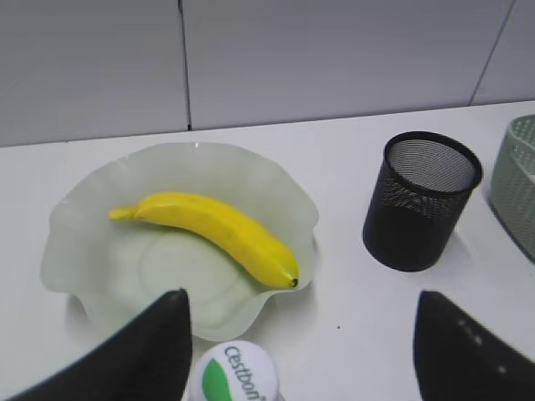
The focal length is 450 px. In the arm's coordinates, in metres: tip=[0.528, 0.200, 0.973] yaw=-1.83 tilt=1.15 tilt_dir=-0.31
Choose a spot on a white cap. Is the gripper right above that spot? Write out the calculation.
White cap: pixel (234, 386)
Spot straight below the gripper: (285, 397)
Gap right in the image ≈ -0.017 m
Gap up in the image ≈ 0.003 m
Image right, in the arm's axes = (cos(yaw), sin(yaw)) = (cos(-1.83), sin(-1.83)) = (-0.256, -0.967)
Image up, in the arm's axes = (-sin(yaw), cos(yaw)) = (0.967, -0.256)
Move = gap right * image right + gap up * image up = -0.017 * (-0.256, -0.967) + 0.003 * (0.967, -0.256) = (0.007, 0.016) m
Target = tip + move = (0.528, 0.200) + (0.007, 0.016) = (0.535, 0.216) m
Length of the move = sqrt(0.007^2 + 0.016^2) = 0.017 m
Lined up (within 0.02 m)? 0.017 < 0.02, so yes
